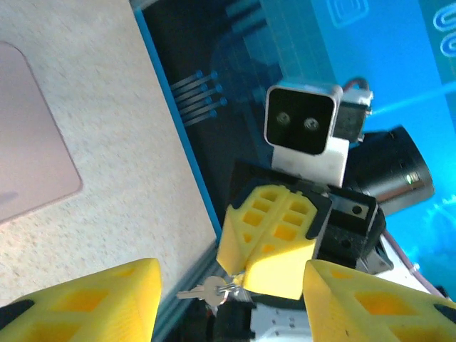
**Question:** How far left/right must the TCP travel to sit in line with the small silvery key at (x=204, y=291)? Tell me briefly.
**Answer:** 0.014 metres left, more or less.

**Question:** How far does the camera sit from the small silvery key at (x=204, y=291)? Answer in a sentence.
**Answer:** It's 0.143 metres away.

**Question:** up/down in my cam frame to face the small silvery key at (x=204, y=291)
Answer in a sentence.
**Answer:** That's a move down.

